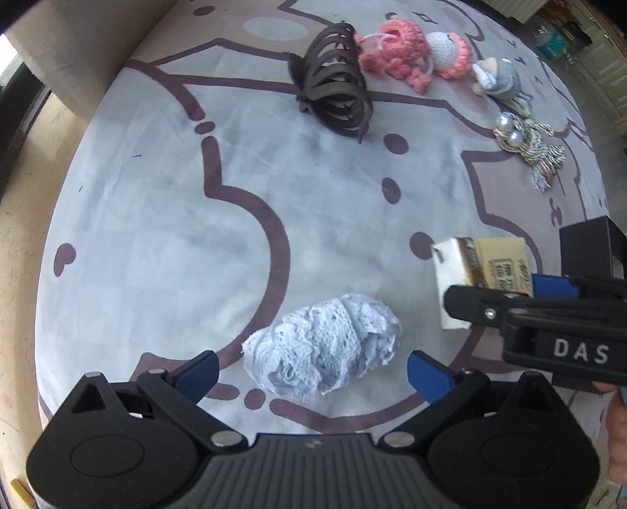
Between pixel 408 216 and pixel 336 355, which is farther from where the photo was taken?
pixel 408 216

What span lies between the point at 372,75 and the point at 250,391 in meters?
0.26

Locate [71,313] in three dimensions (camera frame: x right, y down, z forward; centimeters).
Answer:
(-16.3, 1.9, 14.7)

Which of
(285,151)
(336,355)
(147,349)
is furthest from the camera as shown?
(285,151)

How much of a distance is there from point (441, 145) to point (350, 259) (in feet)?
0.43

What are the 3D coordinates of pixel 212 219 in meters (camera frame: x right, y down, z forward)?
(-0.061, -0.040, 0.168)

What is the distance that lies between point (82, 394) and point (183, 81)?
229 millimetres

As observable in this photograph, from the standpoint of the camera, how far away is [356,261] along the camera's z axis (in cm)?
18.0

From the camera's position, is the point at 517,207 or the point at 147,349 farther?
the point at 517,207

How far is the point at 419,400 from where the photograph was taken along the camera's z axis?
179 millimetres

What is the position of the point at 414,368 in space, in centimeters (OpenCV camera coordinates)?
(4.8, 3.9, 12.7)

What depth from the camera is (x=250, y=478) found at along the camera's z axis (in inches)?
1.86

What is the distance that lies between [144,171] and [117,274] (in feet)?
0.24

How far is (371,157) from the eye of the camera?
19.0 cm

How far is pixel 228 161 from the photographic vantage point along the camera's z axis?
174 mm

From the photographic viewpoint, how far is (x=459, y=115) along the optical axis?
0.21m

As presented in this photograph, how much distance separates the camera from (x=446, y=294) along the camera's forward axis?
5.33 inches

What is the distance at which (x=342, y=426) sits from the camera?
0.17 metres

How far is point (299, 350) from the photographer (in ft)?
0.42

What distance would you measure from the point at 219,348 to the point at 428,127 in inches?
9.06

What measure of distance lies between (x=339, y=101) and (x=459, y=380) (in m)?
0.17

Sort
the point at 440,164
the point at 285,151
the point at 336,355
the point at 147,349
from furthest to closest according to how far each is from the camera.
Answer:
the point at 440,164, the point at 285,151, the point at 147,349, the point at 336,355

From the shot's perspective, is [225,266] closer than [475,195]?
Yes
